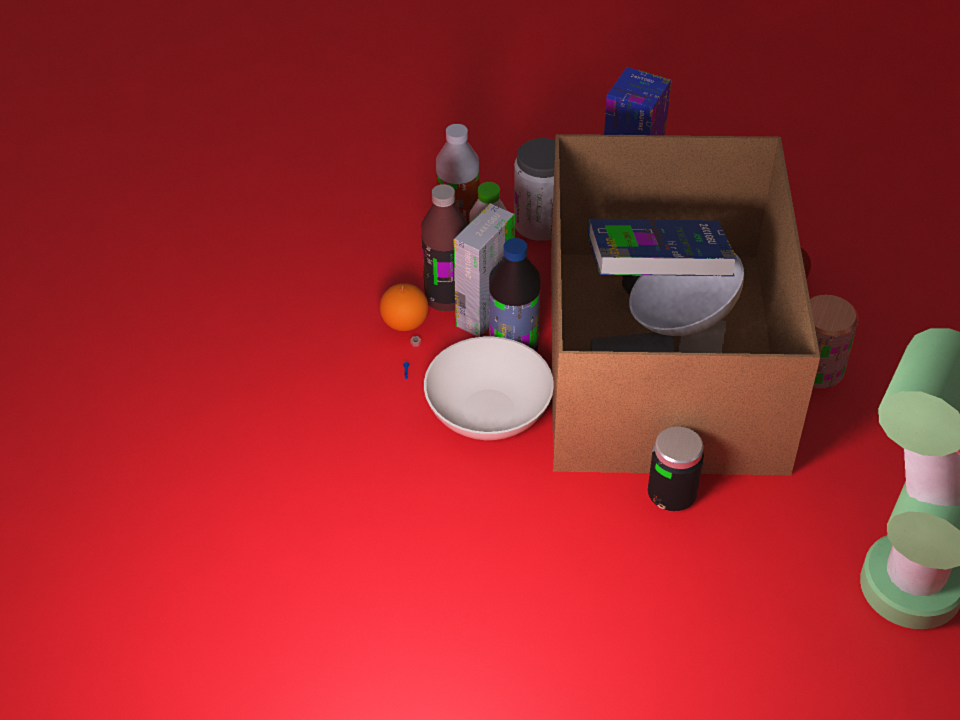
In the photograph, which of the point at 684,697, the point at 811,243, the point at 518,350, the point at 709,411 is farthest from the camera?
the point at 811,243

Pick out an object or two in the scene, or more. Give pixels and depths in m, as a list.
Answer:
- book (661, 247): 1.848 m
- bowl (684, 301): 1.935 m

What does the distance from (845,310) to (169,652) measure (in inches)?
37.08

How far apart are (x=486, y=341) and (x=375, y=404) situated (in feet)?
0.553

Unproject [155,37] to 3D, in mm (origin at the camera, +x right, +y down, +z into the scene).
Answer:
(-553, -550, 2478)

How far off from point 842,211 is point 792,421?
533mm

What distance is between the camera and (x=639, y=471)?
1835 millimetres

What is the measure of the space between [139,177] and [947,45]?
1351 mm

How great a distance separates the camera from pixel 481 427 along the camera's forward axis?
1884 millimetres

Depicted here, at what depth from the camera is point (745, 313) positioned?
2.021m

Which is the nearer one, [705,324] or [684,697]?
[684,697]

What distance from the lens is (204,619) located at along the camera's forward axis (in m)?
1.696

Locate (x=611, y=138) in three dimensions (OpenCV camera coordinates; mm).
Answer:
(176, -296, 1945)

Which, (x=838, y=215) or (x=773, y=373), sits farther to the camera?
(x=838, y=215)

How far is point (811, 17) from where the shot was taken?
250.5 cm

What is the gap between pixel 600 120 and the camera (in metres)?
2.317

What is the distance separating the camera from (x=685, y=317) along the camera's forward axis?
6.273ft

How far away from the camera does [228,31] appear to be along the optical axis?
2488mm
